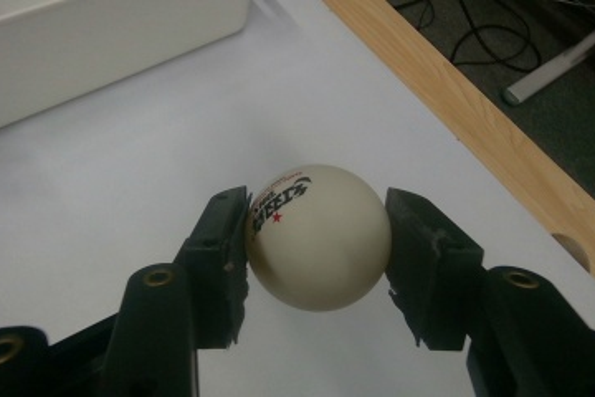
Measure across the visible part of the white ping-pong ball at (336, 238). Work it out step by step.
Physical span ≈ 3.7 cm
Edge pixels: (247, 238), (390, 238)
Span in pixels = 390 - 247 = 143 px
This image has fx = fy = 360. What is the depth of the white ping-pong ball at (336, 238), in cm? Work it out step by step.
Depth = focal length · physical span / span in pixels = 360 · 3.7 / 143 = 9.3 cm
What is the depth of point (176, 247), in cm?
27.6
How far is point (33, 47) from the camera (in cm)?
24.1
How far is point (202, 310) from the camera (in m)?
0.077
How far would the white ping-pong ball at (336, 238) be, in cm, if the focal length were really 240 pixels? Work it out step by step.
Depth = focal length · physical span / span in pixels = 240 · 3.7 / 143 = 6.2 cm
